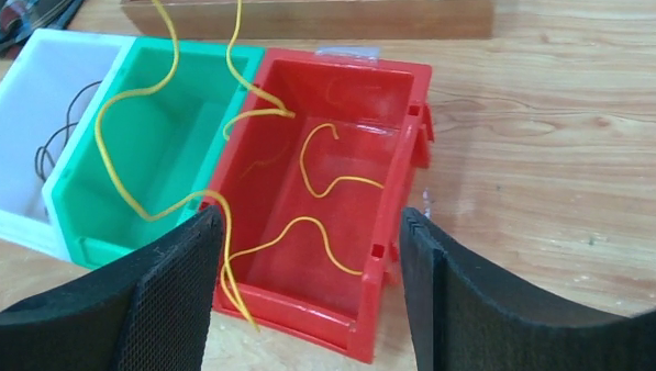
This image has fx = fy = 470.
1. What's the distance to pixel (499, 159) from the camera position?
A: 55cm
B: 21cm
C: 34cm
C: 34cm
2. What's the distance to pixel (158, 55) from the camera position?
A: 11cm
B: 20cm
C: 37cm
C: 37cm
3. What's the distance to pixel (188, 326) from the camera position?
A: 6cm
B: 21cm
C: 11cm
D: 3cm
C: 11cm
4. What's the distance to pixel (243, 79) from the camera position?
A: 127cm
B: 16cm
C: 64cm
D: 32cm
D: 32cm
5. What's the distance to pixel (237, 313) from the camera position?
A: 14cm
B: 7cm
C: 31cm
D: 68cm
C: 31cm
